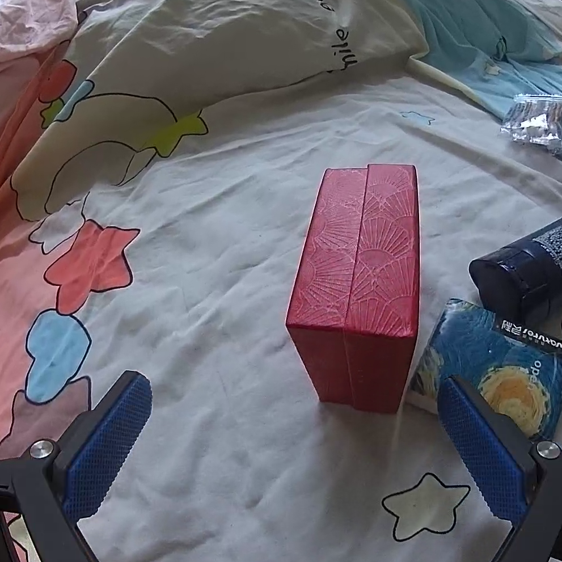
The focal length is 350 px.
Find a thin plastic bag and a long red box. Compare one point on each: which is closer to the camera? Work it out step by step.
Thin plastic bag: pixel (535, 119), depth ≈ 20.4 cm
Long red box: pixel (353, 308), depth ≈ 8.7 cm
Depths: 8.7 < 20.4
Closer: long red box
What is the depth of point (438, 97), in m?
0.28
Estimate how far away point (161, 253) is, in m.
0.20
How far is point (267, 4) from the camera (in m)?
0.25
